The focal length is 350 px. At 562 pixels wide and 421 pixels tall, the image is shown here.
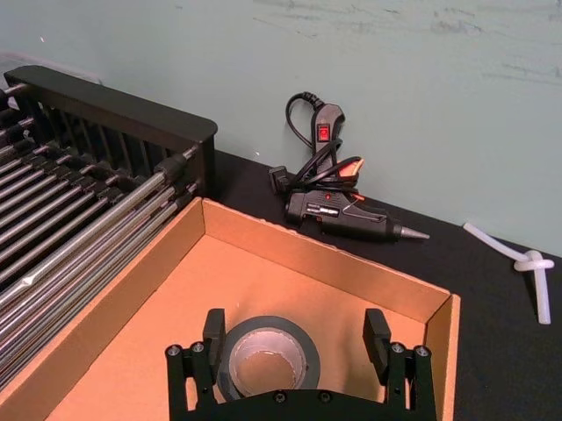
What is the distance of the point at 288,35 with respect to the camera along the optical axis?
28.2cm

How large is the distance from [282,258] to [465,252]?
165 millimetres

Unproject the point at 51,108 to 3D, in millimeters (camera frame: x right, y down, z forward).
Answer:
(-215, -100, 318)

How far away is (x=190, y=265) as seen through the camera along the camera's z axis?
27.4 centimetres

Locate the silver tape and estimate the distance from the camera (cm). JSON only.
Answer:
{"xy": [263, 355], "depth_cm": 22.5}

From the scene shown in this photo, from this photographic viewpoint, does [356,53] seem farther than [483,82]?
Yes

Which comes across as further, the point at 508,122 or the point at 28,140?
the point at 28,140

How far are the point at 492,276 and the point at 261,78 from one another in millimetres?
265

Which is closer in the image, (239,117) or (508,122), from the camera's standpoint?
(508,122)

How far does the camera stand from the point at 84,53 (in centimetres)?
39.7

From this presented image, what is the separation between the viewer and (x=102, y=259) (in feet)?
0.678

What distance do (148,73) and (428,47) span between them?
0.283 m

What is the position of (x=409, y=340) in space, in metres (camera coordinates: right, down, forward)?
(0.088, 0.088, 0.240)

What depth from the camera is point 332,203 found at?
0.299m

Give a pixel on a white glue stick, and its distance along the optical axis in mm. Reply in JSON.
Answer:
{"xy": [529, 263], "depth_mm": 274}

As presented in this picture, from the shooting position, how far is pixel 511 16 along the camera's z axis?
0.701 feet

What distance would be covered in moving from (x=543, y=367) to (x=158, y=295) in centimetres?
27.1

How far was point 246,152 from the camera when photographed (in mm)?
383

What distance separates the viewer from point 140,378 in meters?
0.209
